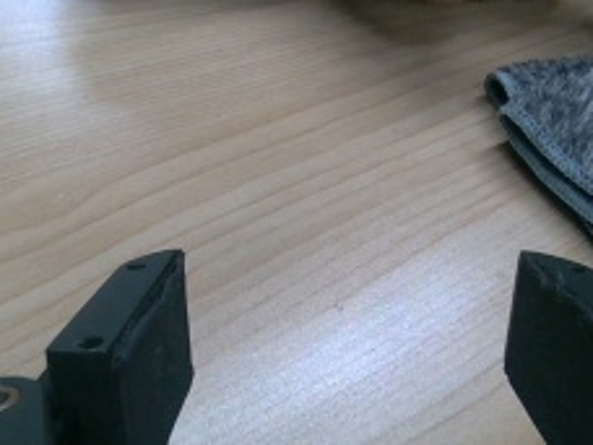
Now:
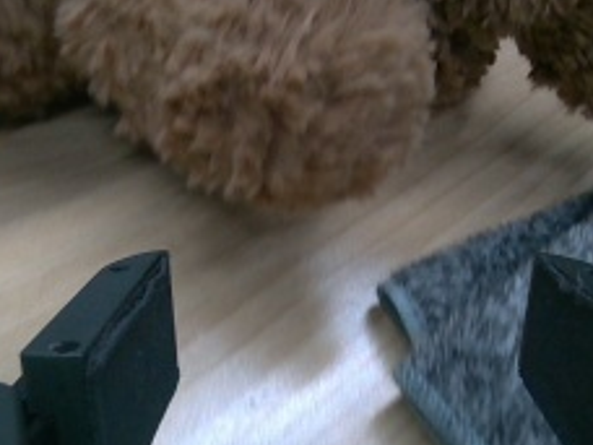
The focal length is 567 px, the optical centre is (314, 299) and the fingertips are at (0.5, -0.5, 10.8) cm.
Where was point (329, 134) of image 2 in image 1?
out of view
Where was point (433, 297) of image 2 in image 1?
[527, 80]
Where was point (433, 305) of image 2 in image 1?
[527, 84]
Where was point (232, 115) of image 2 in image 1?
out of view
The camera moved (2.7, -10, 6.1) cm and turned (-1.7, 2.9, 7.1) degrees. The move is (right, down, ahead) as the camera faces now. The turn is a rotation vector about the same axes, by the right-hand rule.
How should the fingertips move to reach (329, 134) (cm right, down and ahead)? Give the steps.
Match in image 1: out of view, so can't triangulate
Depth by eye: about 13.6 cm
Right of the camera = (x - centre x) * depth / focal length = (329 - 314) * 13.6 / 567 = 0.4 cm
Down from the camera = (y - centre y) * depth / focal length = (134 - 299) * 13.6 / 567 = -4.0 cm
From the fingertips = (right, down, depth) - fingertips = (0.4, -4.0, 13.6) - (0.5, -0.5, 10.8) = (-0.1, -3.5, 2.8) cm
Between the fingers? no
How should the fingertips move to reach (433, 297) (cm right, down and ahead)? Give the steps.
Match in image 1: (527, 80)
Lens distortion: small
Corrected for the turn = (527, 80) rotated by (1.7, -2.9, -7.1) degrees = (468, 41)
Disparity in y = 41 - 297 = -256 px
Pixels from centre = 41 - 299 = -258 px
Depth = (focal length * move down - pixels from centre * move ahead) / disparity = (567 * (-10) - (-258) * 6.1) / (-256) = (-5670 - (-1573.8)) / (-256) = -4096.2 / (-256) = 16.0 cm
Right of the camera = (x - centre x) * depth / focal length = (433 - 314) * 16.0 / 567 = 3.4 cm
Down from the camera = (y - centre y) * depth / focal length = (297 - 299) * 16.0 / 567 = -0.1 cm
From the fingertips = (right, down, depth) - fingertips = (3.4, -0.1, 16.0) - (0.5, -0.5, 10.8) = (2.9, 0.4, 5.2) cm
Between the fingers? no
